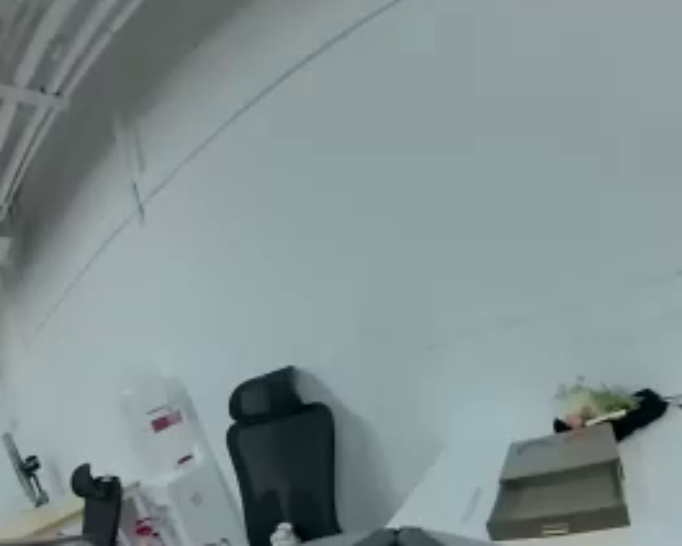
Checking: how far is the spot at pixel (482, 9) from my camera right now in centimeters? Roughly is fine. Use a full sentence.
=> From the viewpoint of this photo, the spot at pixel (482, 9) is 109 centimetres away.
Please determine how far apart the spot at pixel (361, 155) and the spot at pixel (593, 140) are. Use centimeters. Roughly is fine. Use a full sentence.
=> The distance separating the spot at pixel (361, 155) and the spot at pixel (593, 140) is roughly 74 centimetres.
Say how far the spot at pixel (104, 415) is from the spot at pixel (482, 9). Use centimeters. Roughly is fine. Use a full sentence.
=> A string stretched from the spot at pixel (104, 415) to the spot at pixel (482, 9) would measure 348 centimetres.
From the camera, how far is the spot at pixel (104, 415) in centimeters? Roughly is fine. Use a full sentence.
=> The spot at pixel (104, 415) appears at a camera distance of 280 centimetres.
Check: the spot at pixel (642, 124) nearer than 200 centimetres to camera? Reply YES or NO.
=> YES
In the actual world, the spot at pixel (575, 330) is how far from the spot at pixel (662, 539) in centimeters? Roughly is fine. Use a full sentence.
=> The distance separating the spot at pixel (575, 330) and the spot at pixel (662, 539) is roughly 64 centimetres.
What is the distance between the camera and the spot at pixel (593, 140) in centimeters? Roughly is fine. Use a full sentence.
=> Measured from the camera, the spot at pixel (593, 140) is 92 centimetres away.
